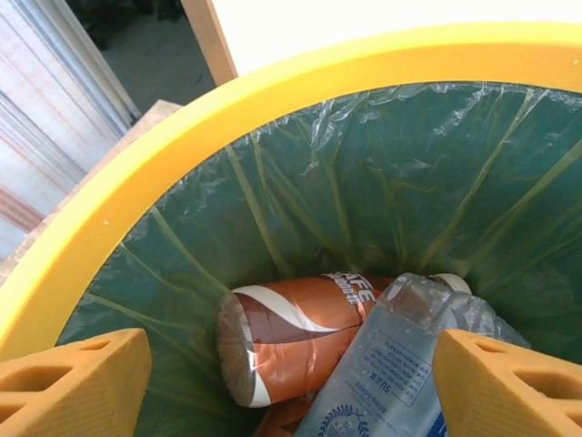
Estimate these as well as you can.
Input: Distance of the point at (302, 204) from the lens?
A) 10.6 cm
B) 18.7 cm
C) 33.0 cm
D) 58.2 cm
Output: B
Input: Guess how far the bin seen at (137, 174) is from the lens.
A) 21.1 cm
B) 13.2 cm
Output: B
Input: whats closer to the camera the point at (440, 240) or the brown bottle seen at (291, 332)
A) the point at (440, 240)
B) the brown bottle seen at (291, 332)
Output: B
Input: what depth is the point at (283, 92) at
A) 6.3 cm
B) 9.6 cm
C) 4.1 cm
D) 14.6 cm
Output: D
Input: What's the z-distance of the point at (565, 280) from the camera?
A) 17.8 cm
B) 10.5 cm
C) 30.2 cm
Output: A
